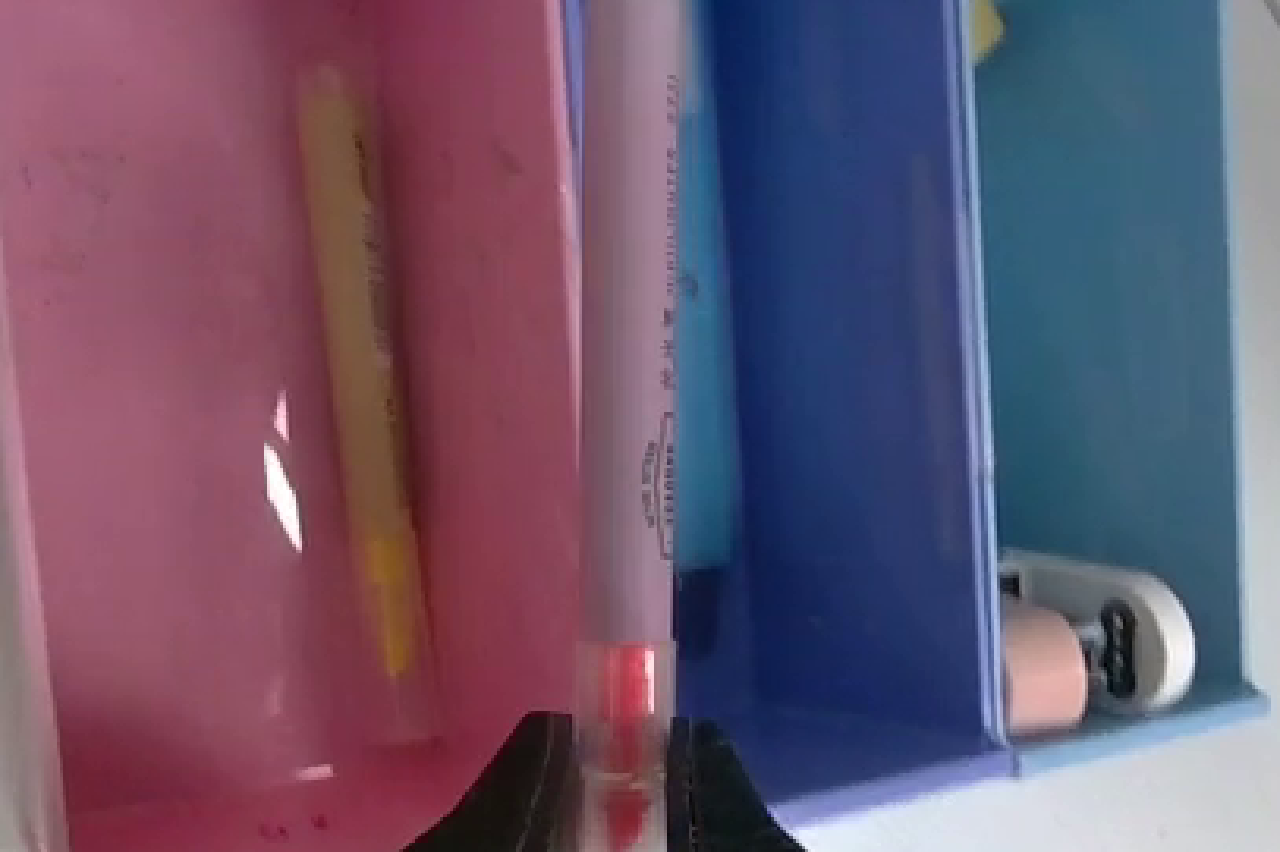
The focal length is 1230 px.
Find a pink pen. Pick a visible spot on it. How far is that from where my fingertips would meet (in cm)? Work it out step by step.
Where the fingertips would meet: pixel (627, 743), depth: about 14.9 cm
Pink pen: pixel (636, 33), depth: about 13.9 cm
Forward = object depth - fingertip depth = 13.9 - 14.9 = -1.0 cm
Right of the fingertips: about 0.1 cm
Down from the fingertips: about -8.2 cm
Total distance = sqrt(forward^2 + right^2 + down^2) = sqrt((-1.0)^2 + 0.1^2 + (-8.2)^2) = 8.3 cm
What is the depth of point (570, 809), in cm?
12.4
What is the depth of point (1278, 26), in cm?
37.8
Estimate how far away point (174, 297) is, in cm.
20.6
